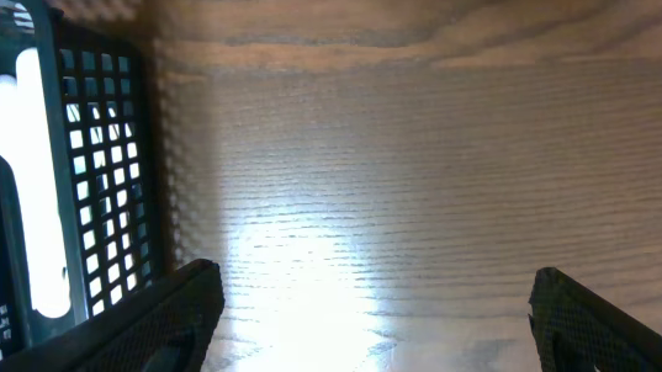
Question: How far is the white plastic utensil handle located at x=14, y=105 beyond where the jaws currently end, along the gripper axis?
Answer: About 156 millimetres

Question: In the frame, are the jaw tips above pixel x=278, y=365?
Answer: Yes

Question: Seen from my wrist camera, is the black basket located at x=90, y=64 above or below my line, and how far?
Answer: Up: 28 millimetres

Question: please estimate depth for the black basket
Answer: About 193 millimetres

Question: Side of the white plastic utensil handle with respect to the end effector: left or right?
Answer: Left

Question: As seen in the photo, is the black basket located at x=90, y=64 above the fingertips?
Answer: Yes

